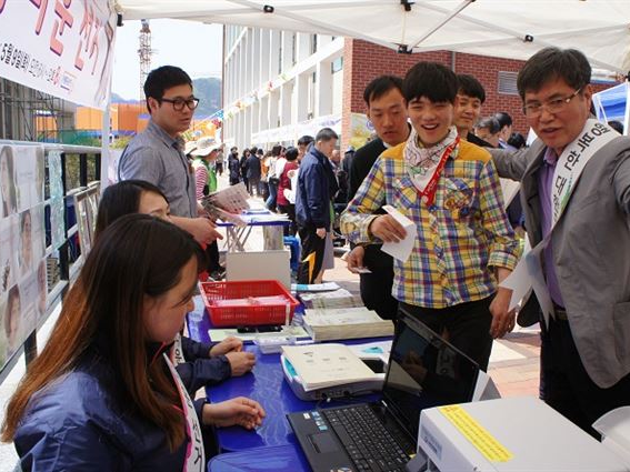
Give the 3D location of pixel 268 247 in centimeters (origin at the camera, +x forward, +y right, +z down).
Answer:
(729, -62, 15)

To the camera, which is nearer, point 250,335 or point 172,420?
point 172,420

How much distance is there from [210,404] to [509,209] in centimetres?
266

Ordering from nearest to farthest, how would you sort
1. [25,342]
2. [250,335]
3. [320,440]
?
1. [320,440]
2. [250,335]
3. [25,342]

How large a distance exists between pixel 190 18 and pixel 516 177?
299 cm

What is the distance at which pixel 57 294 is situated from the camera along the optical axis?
318 centimetres

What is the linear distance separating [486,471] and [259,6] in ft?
12.7

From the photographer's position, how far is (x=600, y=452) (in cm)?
84

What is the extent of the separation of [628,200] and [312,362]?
1014mm

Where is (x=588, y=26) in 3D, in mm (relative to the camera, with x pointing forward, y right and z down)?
(4523, 2309, -1774)

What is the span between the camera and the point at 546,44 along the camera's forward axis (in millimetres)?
4750

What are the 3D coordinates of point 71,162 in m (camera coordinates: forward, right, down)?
(3.90, -1.72, -0.52)

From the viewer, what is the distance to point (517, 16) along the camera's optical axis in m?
4.46

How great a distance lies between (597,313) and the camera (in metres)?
1.52

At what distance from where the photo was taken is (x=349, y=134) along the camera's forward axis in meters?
12.0

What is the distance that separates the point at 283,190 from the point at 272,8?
448 cm

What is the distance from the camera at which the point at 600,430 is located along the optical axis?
999 millimetres

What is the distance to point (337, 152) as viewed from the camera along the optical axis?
11616 millimetres

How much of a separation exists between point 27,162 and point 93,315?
1.69 meters

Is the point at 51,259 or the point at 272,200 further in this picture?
the point at 272,200

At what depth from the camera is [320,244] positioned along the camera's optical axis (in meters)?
6.15

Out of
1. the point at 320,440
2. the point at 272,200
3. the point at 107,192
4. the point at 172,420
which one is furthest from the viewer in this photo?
the point at 272,200

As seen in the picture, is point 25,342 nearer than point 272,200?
Yes
